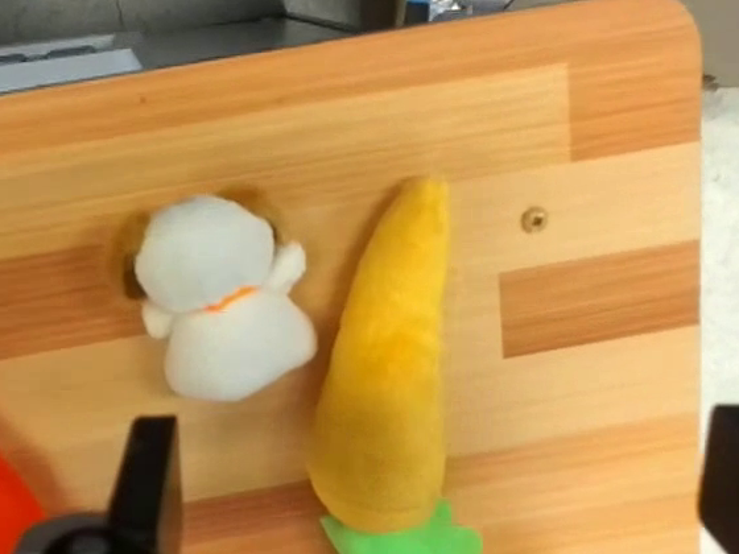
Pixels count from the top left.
Which sits further from the lens, pixel (640, 395) or pixel (206, 92)? Answer in a sentence.

It would be pixel (640, 395).

Which sits further from the lens, pixel (326, 347) or the small white plush @ (226, 305)? Answer in a sentence.

It would be pixel (326, 347).

What distance is pixel (455, 108) from the camera at? Answer in a sentence.

It's roughly 29.9 centimetres from the lens.

Could you estimate how far pixel (107, 255) is from the camera? Tell me briefly.

Around 29.1 centimetres.

What is the distance between the camera and pixel (360, 310)? Answer in a sentence.

It's about 29.3 centimetres away.

How far does pixel (107, 255) sit from the small white plush @ (226, 305)? Tell me briefly.

About 5.0 centimetres, straight-line.

How far is pixel (209, 393) from pixel (360, 310)? Tell me briefly.

Around 5.3 centimetres.

